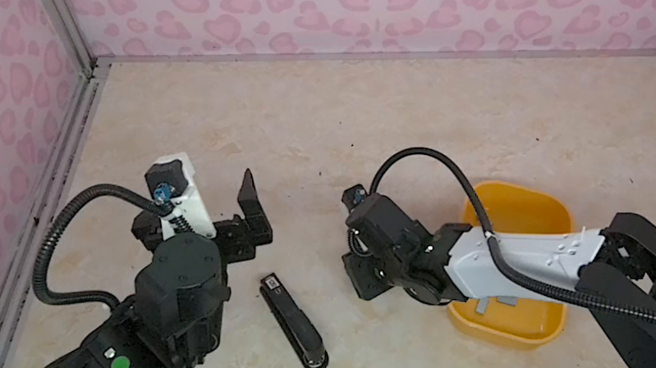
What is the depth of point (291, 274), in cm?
94.5
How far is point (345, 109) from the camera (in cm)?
115.5
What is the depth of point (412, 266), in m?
0.70
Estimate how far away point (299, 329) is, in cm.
86.2
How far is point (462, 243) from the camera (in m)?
0.67
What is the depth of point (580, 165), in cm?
107.2
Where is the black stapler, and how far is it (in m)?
(302, 333), 0.858 m
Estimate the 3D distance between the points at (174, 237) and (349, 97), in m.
0.67
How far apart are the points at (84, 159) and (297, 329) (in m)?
0.51
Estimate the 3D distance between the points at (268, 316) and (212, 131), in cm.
37.2
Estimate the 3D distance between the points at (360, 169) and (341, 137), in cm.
8.0
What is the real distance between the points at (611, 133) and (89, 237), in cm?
91.4
